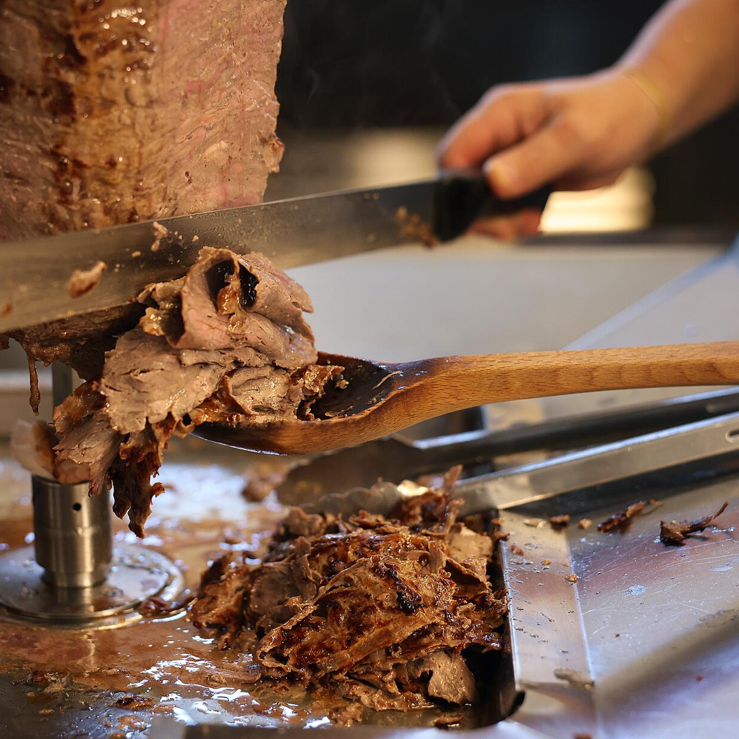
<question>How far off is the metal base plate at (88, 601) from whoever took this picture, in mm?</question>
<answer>approx. 965 millimetres</answer>
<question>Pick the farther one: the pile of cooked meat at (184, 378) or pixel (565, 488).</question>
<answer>pixel (565, 488)</answer>
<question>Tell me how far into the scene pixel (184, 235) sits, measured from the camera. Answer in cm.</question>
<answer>approx. 86.2 centimetres</answer>
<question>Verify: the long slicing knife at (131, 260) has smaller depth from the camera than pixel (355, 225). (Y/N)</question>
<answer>Y</answer>
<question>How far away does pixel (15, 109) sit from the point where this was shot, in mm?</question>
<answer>approx. 818 millimetres</answer>
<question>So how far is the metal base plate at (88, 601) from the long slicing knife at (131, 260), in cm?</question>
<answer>approx. 24.2 centimetres</answer>
